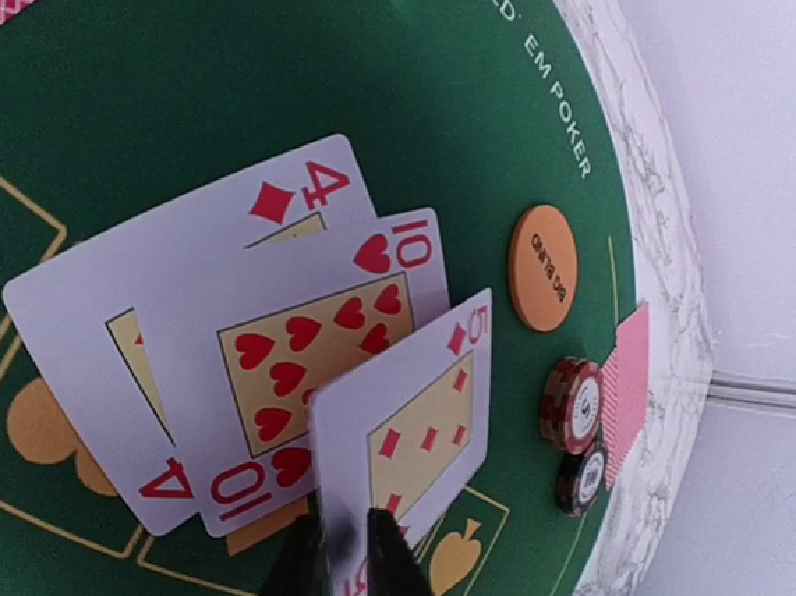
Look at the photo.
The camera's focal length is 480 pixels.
**Question:** Does nudging the card deck near (400, 426) on its right side, as the camera sees it, move it farther or closer, relative to the red-backed card near (626, 369)?
A: closer
B: farther
**Answer:** B

**Question:** To approach the red-backed card near (626, 369) from the side facing the card deck near (400, 426), do I come in from the right or left, in the camera view?
A: right
B: left
**Answer:** B

**Question:** For a time-of-flight sensor at the lens, would the red-backed card near (626, 369) or the card deck near (400, 426) return its echo later? Choose the red-backed card near (626, 369) or the card deck near (400, 426).
A: the red-backed card
B: the card deck
**Answer:** A

**Question:** A robot ignoring depth compares the image sizes of the red-backed card near (626, 369) and the card deck near (400, 426). Would it overestimate or underestimate the true size of the red-backed card near (626, 369) relative to the card deck near (400, 426)?
A: overestimate
B: underestimate
**Answer:** B

